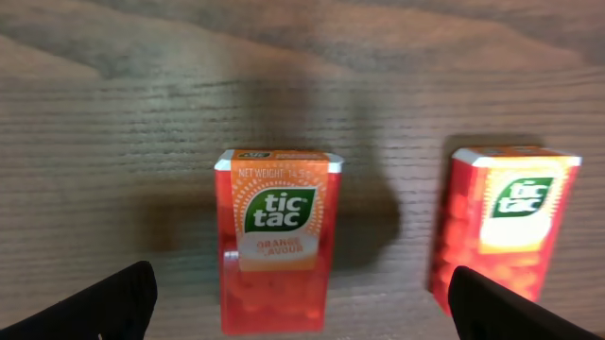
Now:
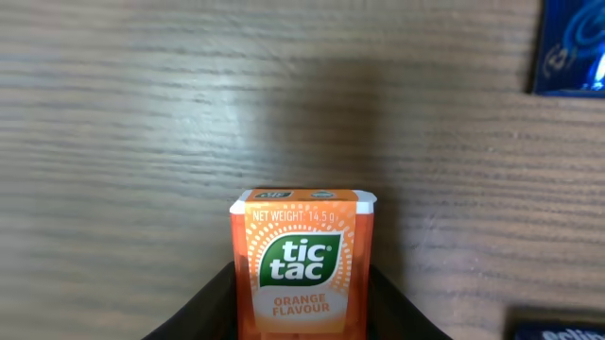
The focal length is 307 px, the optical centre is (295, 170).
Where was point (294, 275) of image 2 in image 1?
moved
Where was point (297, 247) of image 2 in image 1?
moved
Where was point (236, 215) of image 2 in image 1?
moved
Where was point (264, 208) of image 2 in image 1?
moved
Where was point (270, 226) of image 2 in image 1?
moved
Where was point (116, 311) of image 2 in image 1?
out of view
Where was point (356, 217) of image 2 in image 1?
moved
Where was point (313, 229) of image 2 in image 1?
moved
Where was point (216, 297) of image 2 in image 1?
on the gripper
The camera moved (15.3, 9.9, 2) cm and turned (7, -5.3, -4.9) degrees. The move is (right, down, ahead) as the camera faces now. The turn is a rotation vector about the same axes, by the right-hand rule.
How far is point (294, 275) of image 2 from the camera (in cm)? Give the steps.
Match in image 1: it moved, so can't triangulate
Depth ≈ 7.5 cm
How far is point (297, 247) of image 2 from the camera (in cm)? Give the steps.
Match in image 1: it moved, so can't triangulate
Depth ≈ 7.5 cm
